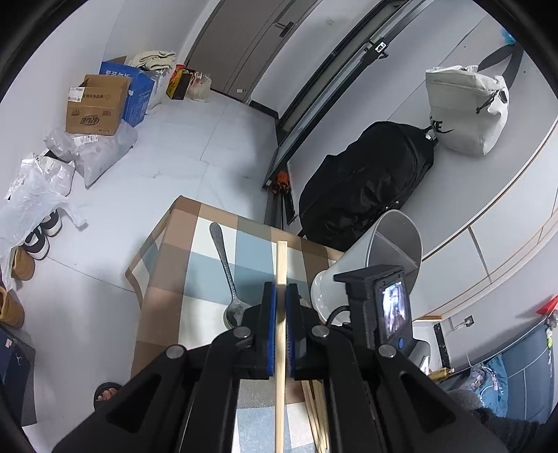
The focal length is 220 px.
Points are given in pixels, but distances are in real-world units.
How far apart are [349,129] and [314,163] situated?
274mm

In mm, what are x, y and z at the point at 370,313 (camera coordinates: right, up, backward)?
(68, -56, -142)

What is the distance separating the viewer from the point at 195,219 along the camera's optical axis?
0.952 feet

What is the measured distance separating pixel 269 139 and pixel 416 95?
1326 millimetres

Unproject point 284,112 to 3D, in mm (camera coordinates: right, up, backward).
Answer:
(67, 1406, -2110)

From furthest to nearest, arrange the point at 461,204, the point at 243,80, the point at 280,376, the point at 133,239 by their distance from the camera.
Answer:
the point at 243,80 > the point at 133,239 > the point at 461,204 > the point at 280,376

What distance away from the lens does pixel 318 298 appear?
30.3cm

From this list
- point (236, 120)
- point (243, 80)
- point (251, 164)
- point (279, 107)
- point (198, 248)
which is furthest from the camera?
point (279, 107)

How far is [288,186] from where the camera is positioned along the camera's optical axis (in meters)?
1.20

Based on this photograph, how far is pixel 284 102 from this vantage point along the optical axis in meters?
2.04

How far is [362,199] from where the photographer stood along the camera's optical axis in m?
0.51

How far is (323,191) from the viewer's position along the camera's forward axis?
0.63m

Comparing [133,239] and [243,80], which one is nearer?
[133,239]

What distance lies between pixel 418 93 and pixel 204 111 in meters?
1.49

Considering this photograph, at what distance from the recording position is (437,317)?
4.140 feet

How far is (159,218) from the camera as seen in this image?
717 mm

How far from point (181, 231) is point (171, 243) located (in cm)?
2.5

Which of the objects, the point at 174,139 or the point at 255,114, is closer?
the point at 174,139

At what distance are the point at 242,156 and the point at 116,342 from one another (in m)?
1.21

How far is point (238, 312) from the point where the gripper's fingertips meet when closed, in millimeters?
137

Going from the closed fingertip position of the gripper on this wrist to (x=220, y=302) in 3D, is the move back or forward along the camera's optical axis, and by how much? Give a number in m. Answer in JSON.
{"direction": "forward", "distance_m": 0.110}

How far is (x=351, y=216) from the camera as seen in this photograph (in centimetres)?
54.5

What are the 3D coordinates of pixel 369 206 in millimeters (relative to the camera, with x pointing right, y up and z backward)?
(230, 81, -507)

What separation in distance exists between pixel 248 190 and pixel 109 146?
2.426 ft

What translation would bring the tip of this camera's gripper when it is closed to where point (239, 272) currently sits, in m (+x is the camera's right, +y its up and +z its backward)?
(-0.052, -0.012, -0.152)

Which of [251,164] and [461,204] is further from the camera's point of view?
[251,164]

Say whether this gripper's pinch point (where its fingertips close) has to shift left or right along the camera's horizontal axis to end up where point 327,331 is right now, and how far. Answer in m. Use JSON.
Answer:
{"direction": "right", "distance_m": 0.019}
